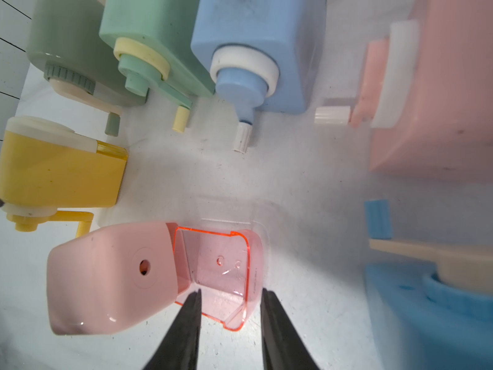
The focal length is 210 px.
(1) From the tips of the fingers, how far forward along the approach axis is the yellow sharpener @ [59, 168], in millimetres? Format: JSON
Solution: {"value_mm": 91}
(2) image from the wrist: is it up or down to get on the yellow sharpener @ [59, 168]
Format: JSON
Solution: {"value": "up"}
(3) Is the yellow sharpener @ [59, 168] leftward or rightward of the gripper? Format: JSON
Solution: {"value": "left"}
